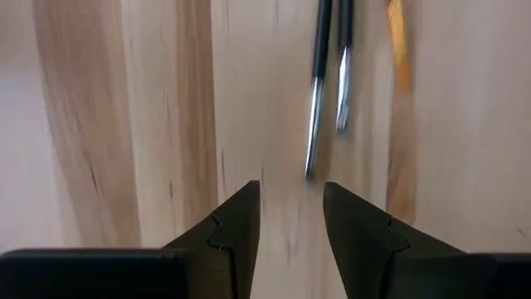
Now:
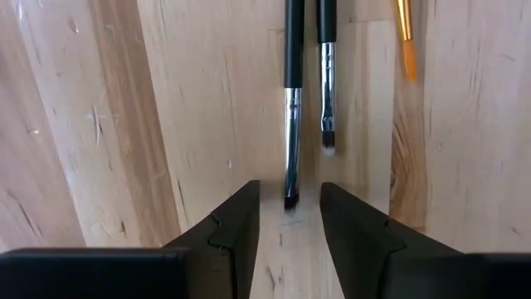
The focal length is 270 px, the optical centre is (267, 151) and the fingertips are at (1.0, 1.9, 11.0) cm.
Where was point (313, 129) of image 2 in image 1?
[330, 119]
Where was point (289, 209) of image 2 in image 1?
[310, 182]
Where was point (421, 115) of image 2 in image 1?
[412, 121]
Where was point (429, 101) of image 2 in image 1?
[418, 111]
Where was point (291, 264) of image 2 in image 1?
[306, 234]
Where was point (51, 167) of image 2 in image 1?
[122, 132]
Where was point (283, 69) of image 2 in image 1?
[312, 63]
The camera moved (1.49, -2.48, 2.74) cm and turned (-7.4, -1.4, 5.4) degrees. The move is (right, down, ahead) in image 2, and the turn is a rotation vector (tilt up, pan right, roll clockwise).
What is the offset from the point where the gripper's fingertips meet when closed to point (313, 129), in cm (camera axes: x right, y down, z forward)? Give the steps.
Match in image 1: (330, 119)
Lens distortion: small
With the camera's turn undone = (330, 119) rotated by (7.4, 1.4, -5.4) degrees = (334, 76)
Shift in y = 76 - 129 = -53 px
Pixels from centre = 76 - 151 = -75 px
Depth = (focal length × move down - pixels from centre × move ahead) / shift = (270 × (-2.48) - (-75) × 2.74) / (-53) = (-669.6 - (-205.5)) / (-53) = -464.1 / (-53) = 8.8 cm
Right of the camera = (x - centre x) × depth / focal length = (313 - 267) × 8.8 / 270 = 1.5 cm
Down from the camera = (y - centre y) × depth / focal length = (129 - 151) × 8.8 / 270 = -0.7 cm
From the fingertips = (right, down, depth) - fingertips = (1.5, -0.7, 8.8) - (1.0, 1.9, 11.0) = (0.5, -2.6, -2.2) cm
Between the fingers? no
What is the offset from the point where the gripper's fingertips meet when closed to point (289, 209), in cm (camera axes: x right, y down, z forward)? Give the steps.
Match in image 1: (310, 182)
Lens distortion: small
With the camera's turn undone = (310, 182) rotated by (7.4, 1.4, -5.4) degrees = (318, 143)
Shift in y = 143 - 209 = -66 px
Pixels from centre = 143 - 151 = -8 px
Depth = (focal length × move down - pixels from centre × move ahead) / shift = (270 × (-2.48) - (-8) × 2.74) / (-66) = (-669.6 - (-21.92)) / (-66) = -647.68 / (-66) = 9.8 cm
Right of the camera = (x - centre x) × depth / focal length = (289 - 267) × 9.8 / 270 = 0.8 cm
Down from the camera = (y - centre y) × depth / focal length = (209 - 151) × 9.8 / 270 = 2.1 cm
From the fingertips = (right, down, depth) - fingertips = (0.8, 2.1, 9.8) - (1.0, 1.9, 11.0) = (-0.2, 0.2, -1.2) cm
Between the fingers? yes
